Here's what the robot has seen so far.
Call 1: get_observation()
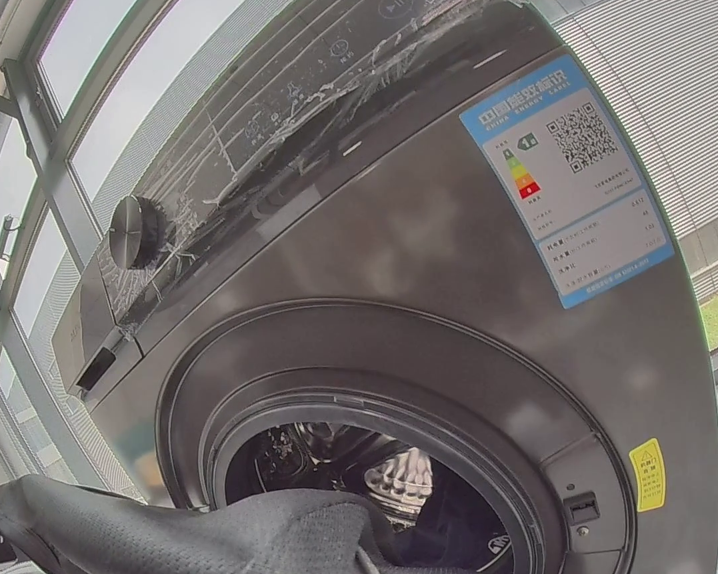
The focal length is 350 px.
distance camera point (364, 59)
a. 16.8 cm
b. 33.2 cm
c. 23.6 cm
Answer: a. 16.8 cm
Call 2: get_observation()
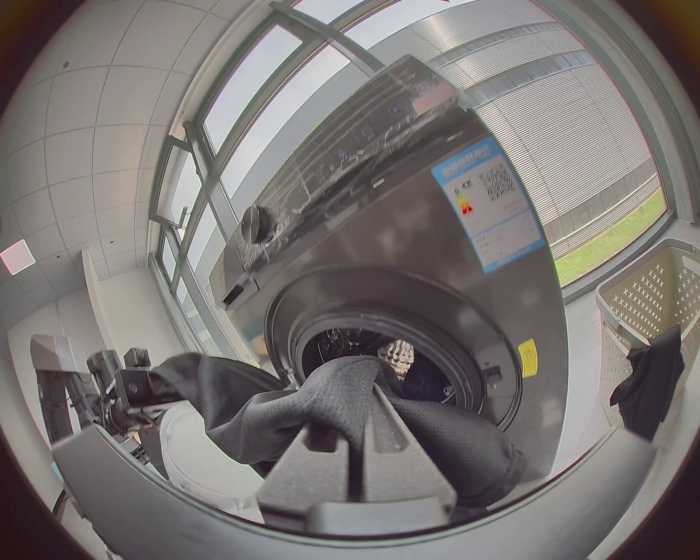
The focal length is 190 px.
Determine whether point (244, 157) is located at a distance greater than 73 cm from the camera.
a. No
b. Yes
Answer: b. Yes
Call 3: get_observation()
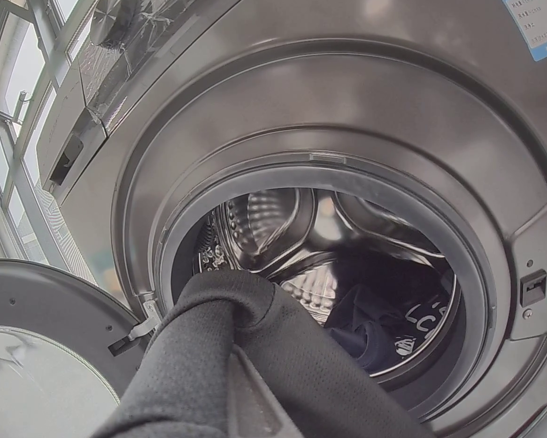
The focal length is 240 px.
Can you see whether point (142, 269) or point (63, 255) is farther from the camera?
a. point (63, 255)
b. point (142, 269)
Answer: a. point (63, 255)
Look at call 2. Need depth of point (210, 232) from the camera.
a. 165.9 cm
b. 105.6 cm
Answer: a. 165.9 cm
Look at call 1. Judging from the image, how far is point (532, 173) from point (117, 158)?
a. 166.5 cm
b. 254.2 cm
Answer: a. 166.5 cm
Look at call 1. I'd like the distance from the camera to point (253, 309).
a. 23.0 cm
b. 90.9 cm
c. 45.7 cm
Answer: a. 23.0 cm
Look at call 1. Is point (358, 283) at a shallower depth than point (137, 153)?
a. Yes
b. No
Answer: a. Yes
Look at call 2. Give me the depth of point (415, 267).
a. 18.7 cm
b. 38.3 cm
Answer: a. 18.7 cm
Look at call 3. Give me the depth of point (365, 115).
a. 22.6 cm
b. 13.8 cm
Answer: b. 13.8 cm
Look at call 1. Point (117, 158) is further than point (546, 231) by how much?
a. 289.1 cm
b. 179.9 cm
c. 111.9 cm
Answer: c. 111.9 cm
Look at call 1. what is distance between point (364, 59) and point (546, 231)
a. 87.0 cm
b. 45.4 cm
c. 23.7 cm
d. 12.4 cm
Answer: d. 12.4 cm
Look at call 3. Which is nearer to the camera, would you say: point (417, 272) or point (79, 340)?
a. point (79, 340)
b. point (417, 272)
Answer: a. point (79, 340)
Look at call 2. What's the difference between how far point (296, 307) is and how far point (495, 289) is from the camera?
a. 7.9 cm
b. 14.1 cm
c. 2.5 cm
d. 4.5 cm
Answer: b. 14.1 cm
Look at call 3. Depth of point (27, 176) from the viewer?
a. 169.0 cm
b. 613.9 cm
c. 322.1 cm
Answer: a. 169.0 cm
